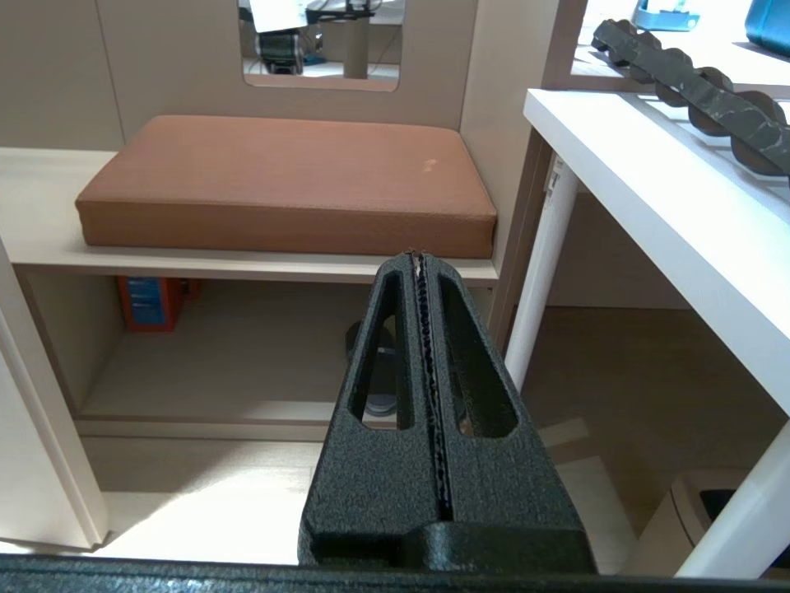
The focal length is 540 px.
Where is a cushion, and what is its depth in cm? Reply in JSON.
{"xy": [287, 186], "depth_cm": 93.1}
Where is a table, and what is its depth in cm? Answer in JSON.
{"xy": [699, 246], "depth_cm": 37.1}
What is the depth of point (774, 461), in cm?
34.2
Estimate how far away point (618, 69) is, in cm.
74.4
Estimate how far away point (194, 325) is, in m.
1.298
